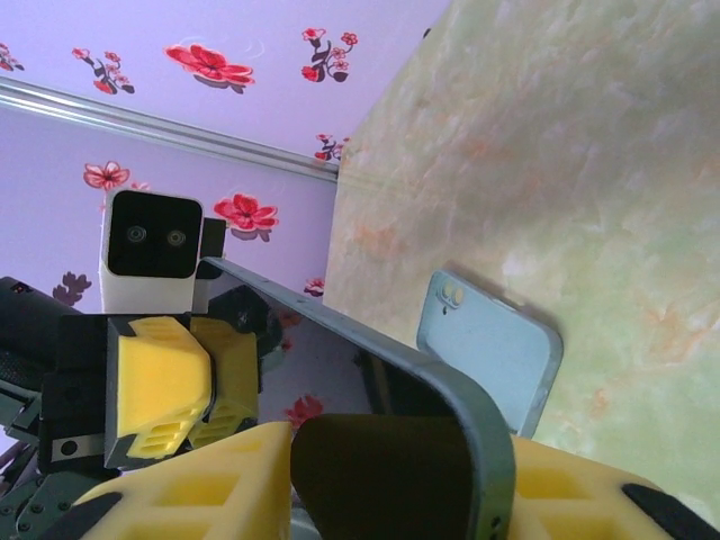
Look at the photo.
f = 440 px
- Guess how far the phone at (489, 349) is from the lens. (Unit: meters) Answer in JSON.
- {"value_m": 0.297}
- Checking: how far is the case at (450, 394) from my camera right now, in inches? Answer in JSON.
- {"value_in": 2.4}
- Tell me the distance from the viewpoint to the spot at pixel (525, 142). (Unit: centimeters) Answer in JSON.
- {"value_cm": 30.3}
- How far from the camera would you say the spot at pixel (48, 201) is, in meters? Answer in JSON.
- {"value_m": 0.709}
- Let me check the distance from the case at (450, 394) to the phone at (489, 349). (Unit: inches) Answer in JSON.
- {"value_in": 9.8}
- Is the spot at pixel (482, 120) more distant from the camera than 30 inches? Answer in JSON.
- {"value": false}
